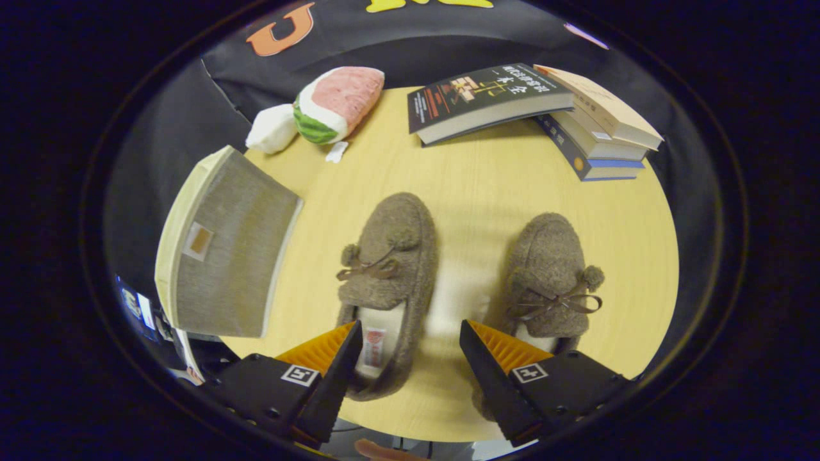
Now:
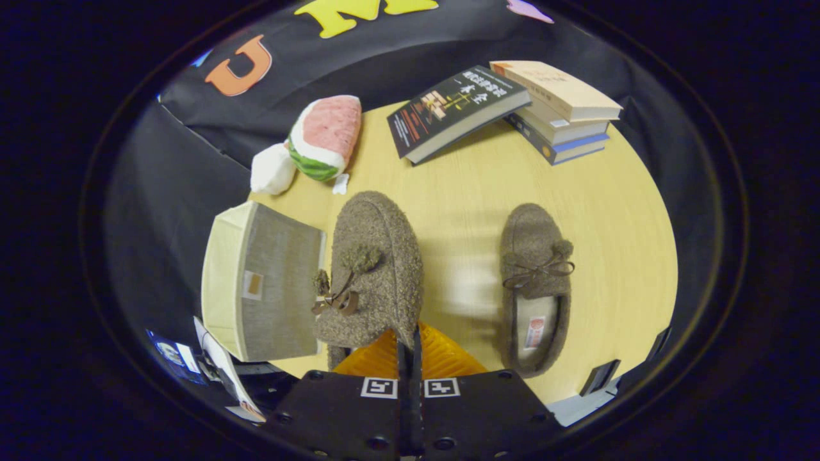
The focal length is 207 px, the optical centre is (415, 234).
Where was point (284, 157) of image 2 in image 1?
[288, 117]
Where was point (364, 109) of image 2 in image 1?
[386, 86]
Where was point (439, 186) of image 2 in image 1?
[446, 172]
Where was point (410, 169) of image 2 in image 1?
[419, 149]
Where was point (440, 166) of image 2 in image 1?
[453, 152]
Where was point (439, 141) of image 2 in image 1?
[459, 125]
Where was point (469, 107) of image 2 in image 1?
[503, 95]
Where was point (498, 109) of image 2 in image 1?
[535, 105]
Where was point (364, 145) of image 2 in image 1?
[374, 118]
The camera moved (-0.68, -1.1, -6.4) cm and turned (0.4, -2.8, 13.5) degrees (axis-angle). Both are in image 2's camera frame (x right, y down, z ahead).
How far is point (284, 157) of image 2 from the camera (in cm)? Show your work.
Match in image 1: (288, 117)
Lens distortion: too large to triangulate
Depth ≈ 41.6 cm
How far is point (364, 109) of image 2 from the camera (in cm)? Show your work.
Match in image 1: (386, 86)
Lens distortion: too large to triangulate
Depth ≈ 56.1 cm
